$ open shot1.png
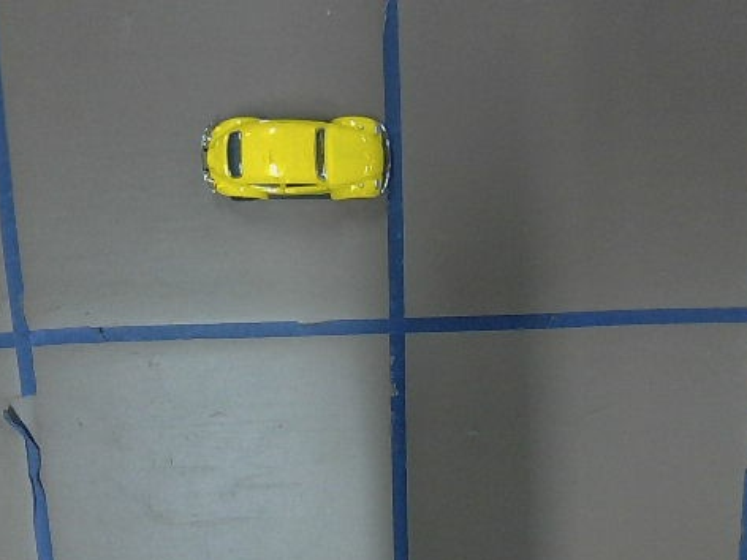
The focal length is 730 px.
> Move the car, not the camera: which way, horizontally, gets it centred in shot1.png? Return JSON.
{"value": "right"}
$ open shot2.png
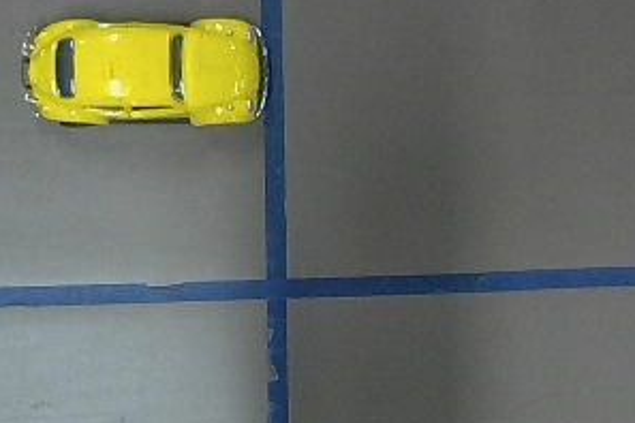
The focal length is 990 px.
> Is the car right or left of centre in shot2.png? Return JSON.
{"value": "left"}
